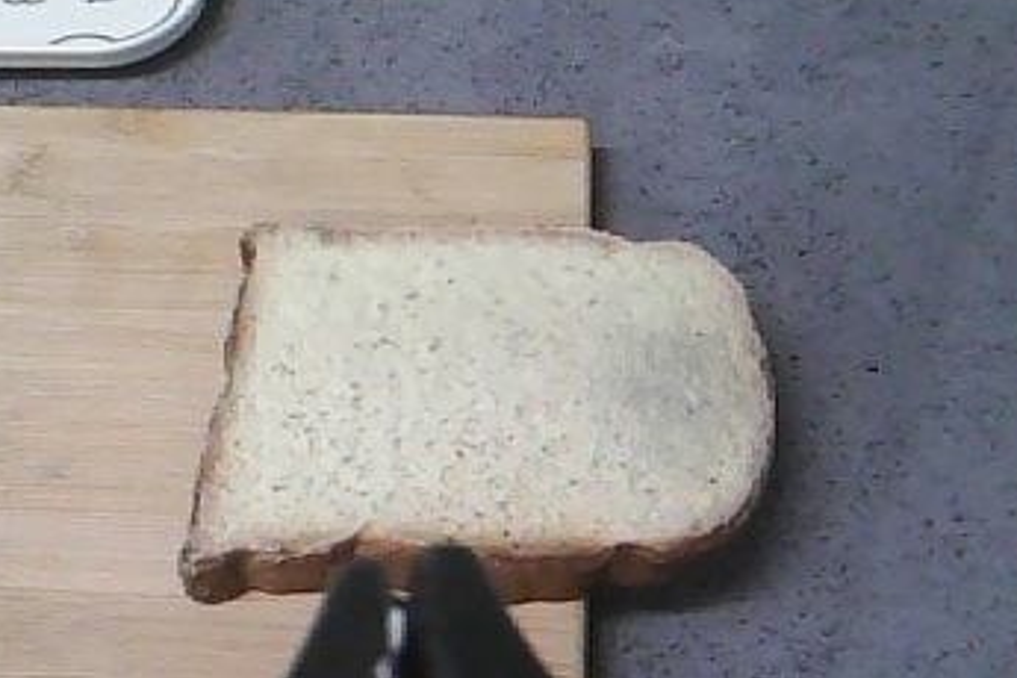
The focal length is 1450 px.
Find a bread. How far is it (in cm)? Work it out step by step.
Pixel: (549, 399)
Endpoints: (216, 414), (770, 414)
Span in pixels = 770 - 216 = 554 px
True span: about 13.5 cm
Distance = focal length * true span / span in pixels = 1450 * 13.5 / 554 = 35.3 cm
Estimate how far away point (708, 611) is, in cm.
34.9
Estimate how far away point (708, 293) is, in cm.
37.5
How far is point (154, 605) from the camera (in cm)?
34.3
